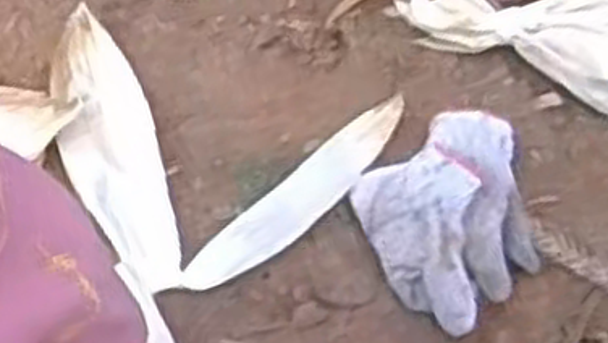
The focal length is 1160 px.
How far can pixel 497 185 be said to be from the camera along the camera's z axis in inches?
34.70

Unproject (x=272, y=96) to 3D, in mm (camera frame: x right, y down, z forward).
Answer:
(-26, -62, 962)

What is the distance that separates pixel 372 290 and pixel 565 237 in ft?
0.50

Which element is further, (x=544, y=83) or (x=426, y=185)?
(x=544, y=83)

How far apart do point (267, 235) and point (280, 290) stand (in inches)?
1.69

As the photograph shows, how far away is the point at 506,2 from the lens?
1.01 metres

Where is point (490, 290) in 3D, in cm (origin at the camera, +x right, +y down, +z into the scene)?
(14.2, 9.1, 89.2)

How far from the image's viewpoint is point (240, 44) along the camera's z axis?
97.8 centimetres

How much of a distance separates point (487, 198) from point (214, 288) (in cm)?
21.3

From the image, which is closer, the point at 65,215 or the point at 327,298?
the point at 65,215

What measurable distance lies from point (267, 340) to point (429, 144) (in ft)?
0.65

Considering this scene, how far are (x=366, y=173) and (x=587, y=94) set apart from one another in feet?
0.64

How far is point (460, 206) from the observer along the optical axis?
0.87 m

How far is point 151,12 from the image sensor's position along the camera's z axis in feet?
3.22

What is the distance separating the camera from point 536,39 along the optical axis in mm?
961

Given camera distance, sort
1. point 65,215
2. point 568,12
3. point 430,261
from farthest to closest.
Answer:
point 568,12 > point 430,261 > point 65,215

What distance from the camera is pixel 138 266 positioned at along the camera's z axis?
33.97 inches

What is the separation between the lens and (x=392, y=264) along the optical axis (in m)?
0.88

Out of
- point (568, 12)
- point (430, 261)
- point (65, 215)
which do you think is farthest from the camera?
point (568, 12)

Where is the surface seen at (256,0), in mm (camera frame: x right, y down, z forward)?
(-42, -148, 1017)

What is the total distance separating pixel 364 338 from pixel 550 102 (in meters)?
0.26

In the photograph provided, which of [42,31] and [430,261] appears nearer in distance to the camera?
[430,261]

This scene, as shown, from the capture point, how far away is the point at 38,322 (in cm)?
24.4
